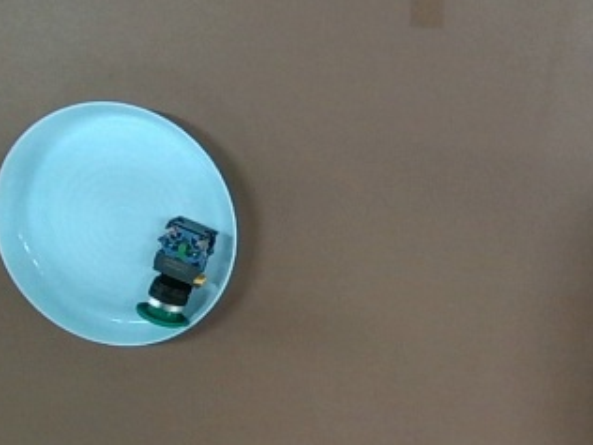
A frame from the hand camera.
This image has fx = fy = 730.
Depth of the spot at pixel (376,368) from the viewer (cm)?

57.0cm.

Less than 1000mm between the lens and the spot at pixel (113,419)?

Yes.

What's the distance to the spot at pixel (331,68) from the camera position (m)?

0.536m.

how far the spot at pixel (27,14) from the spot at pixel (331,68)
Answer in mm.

223mm.

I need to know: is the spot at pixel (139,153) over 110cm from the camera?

No.

